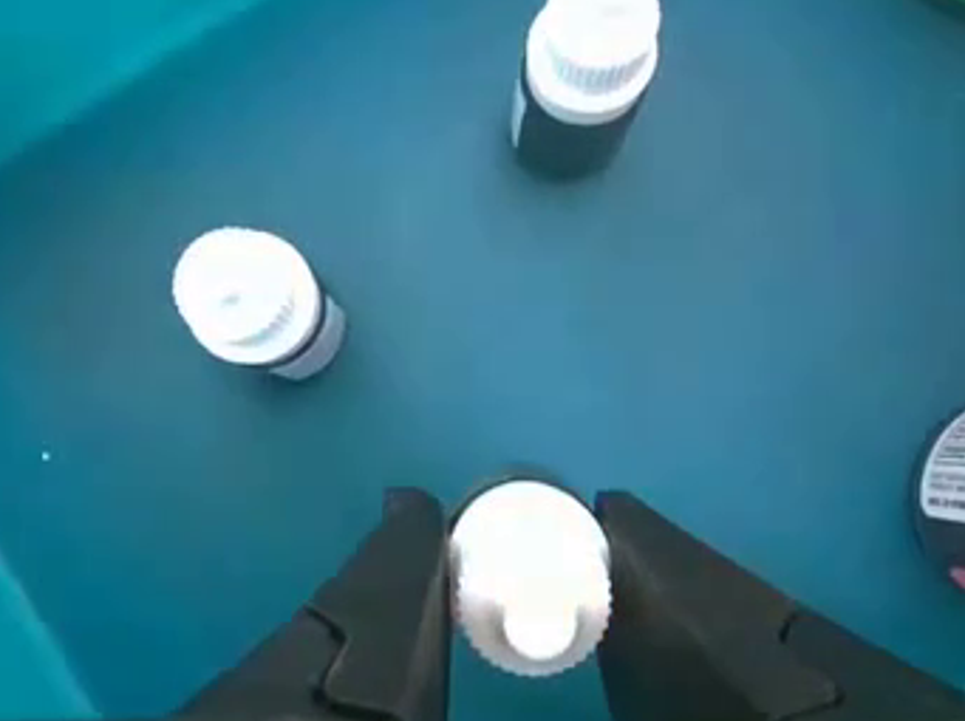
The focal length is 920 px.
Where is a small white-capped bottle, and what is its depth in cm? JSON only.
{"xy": [530, 547], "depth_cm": 8.4}
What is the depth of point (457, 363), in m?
0.155
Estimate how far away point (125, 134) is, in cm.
15.8
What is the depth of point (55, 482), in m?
0.153
